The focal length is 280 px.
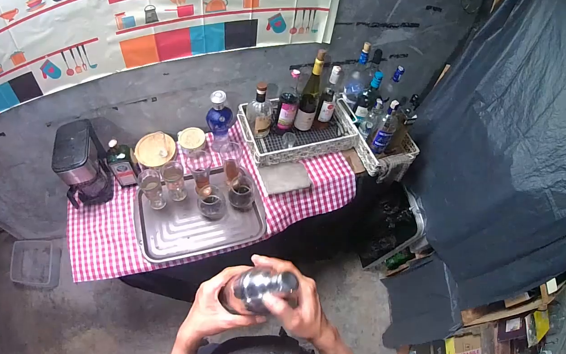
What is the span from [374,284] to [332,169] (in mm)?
944

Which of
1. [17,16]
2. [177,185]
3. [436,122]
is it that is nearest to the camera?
[17,16]

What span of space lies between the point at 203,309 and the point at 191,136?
0.728 meters

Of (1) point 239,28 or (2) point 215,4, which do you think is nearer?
(2) point 215,4

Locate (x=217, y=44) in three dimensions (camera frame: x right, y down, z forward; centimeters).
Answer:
(-19.5, -40.9, 77.8)

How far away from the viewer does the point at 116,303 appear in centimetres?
124.8

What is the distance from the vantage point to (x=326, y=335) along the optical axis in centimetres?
36.5

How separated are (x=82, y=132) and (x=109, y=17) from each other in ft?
1.217

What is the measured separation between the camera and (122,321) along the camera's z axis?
1.198m

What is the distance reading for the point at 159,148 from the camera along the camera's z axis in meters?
0.949

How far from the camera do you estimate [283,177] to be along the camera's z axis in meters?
0.977

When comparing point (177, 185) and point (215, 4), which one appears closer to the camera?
point (215, 4)

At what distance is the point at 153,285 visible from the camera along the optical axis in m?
0.824

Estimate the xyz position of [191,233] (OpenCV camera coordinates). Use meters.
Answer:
(-0.300, 0.192, 0.876)

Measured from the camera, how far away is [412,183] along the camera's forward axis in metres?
1.191

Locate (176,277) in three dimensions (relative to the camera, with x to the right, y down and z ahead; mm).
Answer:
(-352, 348, 858)

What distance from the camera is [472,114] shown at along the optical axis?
855 millimetres

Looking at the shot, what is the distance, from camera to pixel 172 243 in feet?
2.738

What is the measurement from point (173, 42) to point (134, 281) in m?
0.788

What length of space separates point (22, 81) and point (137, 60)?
0.401 meters

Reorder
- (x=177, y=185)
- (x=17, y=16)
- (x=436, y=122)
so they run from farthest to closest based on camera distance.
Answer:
(x=436, y=122), (x=177, y=185), (x=17, y=16)

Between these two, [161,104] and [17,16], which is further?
[161,104]

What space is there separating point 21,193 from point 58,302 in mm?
750
